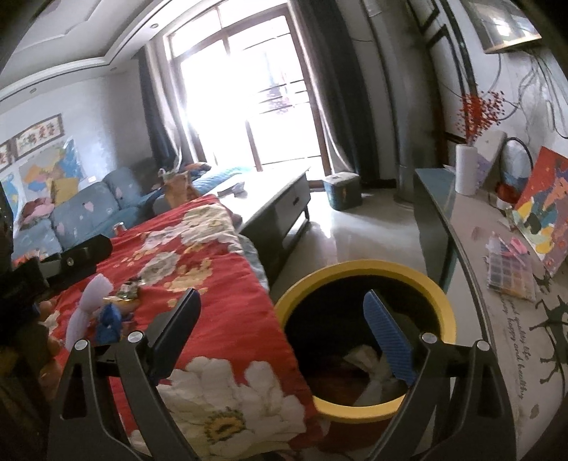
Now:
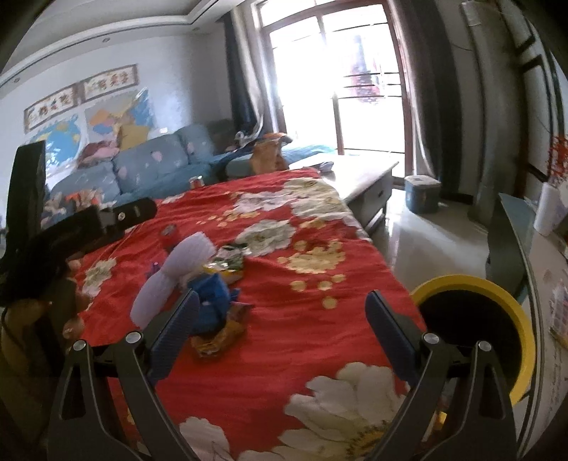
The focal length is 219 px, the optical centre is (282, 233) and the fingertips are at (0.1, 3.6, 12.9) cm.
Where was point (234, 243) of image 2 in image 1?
[135, 278]
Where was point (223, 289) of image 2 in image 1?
[115, 314]
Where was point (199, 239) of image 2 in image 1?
[99, 279]
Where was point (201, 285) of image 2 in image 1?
[103, 314]
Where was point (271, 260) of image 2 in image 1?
[158, 286]
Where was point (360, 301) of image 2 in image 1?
[215, 307]
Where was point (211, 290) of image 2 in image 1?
[110, 316]
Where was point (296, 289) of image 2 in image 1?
[170, 306]
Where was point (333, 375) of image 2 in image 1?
[183, 368]
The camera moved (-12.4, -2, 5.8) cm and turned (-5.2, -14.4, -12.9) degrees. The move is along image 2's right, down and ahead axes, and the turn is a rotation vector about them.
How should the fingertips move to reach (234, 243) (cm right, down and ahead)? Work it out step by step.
Same point in image 1: (135, 278)
Lens distortion: too large to triangulate
Estimated depth ≈ 36.3 cm
Right of the camera = (x - centre x) · depth / focal length = (234 - 282) · 36.3 / 219 = -8.0 cm
Down from the camera = (y - centre y) · depth / focal length = (243 - 233) · 36.3 / 219 = 1.7 cm
Offset = (right, down, depth) - fingertips = (-8.0, 1.7, 36.3) - (0.1, 3.6, 12.9) = (-8.1, -1.9, 23.4) cm
Would closing now pinch that exact spot? no
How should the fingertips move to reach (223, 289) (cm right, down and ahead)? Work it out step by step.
Same point in image 1: (115, 314)
Lens distortion: too large to triangulate
Estimated depth ≈ 23.2 cm
Right of the camera ≈ -6.6 cm
Down from the camera ≈ 6.2 cm
Offset = (right, down, depth) - fingertips = (-6.6, 6.2, 23.2) - (0.1, 3.6, 12.9) = (-6.7, 2.6, 10.3) cm
Would closing now pinch that exact spot? no
